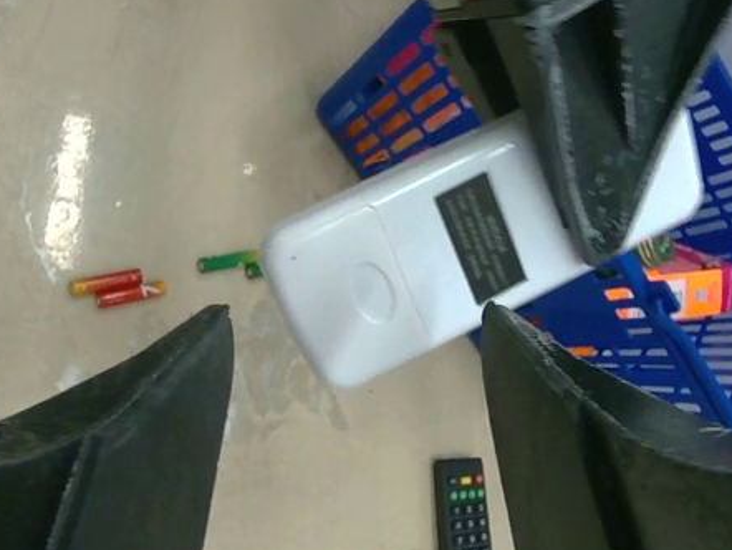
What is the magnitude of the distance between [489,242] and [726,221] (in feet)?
1.78

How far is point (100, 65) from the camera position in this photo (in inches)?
16.92

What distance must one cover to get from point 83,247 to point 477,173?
30.5cm

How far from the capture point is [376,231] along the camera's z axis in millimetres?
178

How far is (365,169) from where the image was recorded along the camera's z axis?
534 millimetres

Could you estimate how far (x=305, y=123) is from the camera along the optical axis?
0.52 m

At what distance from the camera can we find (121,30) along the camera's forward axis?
44.4cm

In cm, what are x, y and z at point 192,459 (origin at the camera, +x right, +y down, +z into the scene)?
(-2.9, 3.1, 11.2)

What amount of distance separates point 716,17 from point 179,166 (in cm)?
36.1

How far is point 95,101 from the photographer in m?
0.42

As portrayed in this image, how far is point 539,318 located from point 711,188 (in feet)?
0.85

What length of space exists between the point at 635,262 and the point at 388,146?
19.8 centimetres

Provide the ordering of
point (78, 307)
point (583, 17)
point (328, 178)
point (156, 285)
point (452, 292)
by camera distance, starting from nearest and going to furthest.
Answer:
1. point (583, 17)
2. point (452, 292)
3. point (78, 307)
4. point (156, 285)
5. point (328, 178)

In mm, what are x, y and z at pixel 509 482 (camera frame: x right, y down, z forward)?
(26, 37, 119)

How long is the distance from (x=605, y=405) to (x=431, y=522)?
1.539 ft

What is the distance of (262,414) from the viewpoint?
17.87 inches

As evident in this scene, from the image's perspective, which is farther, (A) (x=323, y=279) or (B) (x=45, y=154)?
(B) (x=45, y=154)

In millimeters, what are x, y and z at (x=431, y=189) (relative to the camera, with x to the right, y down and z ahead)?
(18, -23, 178)

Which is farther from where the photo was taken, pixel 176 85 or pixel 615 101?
pixel 176 85

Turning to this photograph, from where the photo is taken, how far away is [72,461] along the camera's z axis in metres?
0.07

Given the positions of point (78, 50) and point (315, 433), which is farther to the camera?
point (315, 433)

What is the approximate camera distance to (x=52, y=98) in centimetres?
40.7

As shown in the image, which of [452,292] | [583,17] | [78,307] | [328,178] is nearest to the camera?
[583,17]
